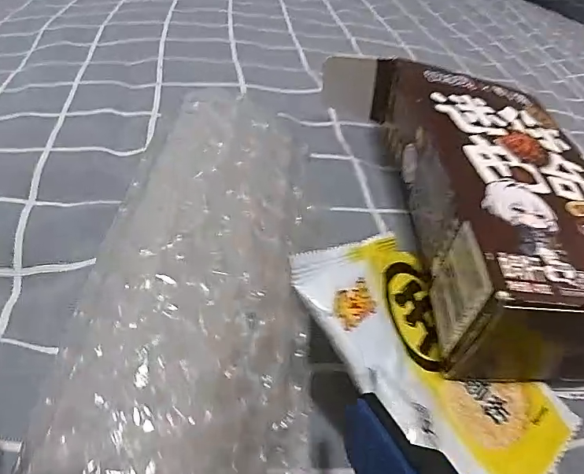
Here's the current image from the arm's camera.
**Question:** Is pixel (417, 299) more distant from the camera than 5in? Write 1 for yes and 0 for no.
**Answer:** 1

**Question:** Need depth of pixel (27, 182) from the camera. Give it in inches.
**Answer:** It's roughly 7.5in from the lens.

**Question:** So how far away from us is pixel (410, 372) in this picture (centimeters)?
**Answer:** The camera is 14.4cm from pixel (410, 372).

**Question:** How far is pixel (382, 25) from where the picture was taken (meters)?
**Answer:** The camera is 0.432m from pixel (382, 25).

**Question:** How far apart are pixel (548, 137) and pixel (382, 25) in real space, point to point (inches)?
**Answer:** roughly 10.9in

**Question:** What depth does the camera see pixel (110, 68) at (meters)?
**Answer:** Pixel (110, 68) sits about 0.282m away.

